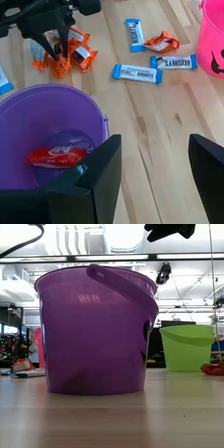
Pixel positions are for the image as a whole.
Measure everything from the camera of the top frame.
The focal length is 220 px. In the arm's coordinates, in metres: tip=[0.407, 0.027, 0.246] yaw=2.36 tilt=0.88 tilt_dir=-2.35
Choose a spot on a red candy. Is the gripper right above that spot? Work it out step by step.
Red candy: at (55, 154)
Going straight down, the gripper lands at: (148, 203)
Error right in the picture ~ -0.141 m
Error up in the picture ~ 0.066 m
Picture right, in the arm's axes = (cos(yaw), sin(yaw)) = (cos(2.36), sin(2.36)) = (-0.710, 0.704)
Picture up, in the arm's axes = (-sin(yaw), cos(yaw)) = (-0.704, -0.710)
Move = error right * picture right + error up * picture up = -0.141 * (-0.710, 0.704) + 0.066 * (-0.704, -0.710) = (0.054, -0.146) m
New position = tip + move = (0.407, 0.027) + (0.054, -0.146) = (0.461, -0.119) m
Length of the move = sqrt(0.054**2 + (-0.146)**2) = 0.156 m
Lined up (within 0.02 m)? 0.156 >= 0.02, so no
